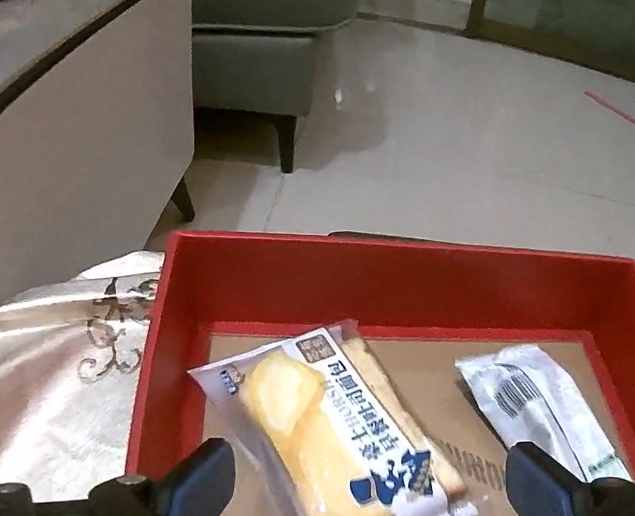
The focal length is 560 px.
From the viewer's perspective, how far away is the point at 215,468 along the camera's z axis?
122 millimetres

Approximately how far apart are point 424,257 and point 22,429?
0.788 ft

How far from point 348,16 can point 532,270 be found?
57.9cm

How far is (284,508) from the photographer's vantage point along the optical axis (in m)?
0.233

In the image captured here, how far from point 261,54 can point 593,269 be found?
0.590 metres

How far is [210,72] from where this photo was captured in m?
0.785

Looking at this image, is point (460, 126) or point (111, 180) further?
point (460, 126)

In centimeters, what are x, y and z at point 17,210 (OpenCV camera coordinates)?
(-20.9, -3.7, 35.0)

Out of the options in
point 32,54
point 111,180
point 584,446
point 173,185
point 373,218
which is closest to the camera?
point 584,446

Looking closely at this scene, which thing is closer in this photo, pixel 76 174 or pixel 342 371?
pixel 342 371

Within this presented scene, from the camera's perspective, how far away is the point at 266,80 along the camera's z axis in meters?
0.797

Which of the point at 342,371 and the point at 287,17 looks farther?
the point at 287,17

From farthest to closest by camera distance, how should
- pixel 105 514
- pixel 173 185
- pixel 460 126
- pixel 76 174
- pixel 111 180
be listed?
pixel 460 126 > pixel 173 185 > pixel 111 180 > pixel 76 174 > pixel 105 514

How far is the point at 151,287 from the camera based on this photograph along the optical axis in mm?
326

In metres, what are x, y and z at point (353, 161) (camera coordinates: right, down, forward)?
(0.062, -0.173, 0.996)

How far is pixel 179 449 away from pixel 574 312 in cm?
26.1

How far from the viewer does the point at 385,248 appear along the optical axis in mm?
305

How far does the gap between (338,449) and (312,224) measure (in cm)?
62.4

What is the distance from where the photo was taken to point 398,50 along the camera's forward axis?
146.3 cm

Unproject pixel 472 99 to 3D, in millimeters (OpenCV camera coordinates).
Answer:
(361, -385, 1269)

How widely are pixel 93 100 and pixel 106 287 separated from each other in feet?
0.664

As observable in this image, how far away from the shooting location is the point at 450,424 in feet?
0.950

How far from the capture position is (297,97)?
0.830m
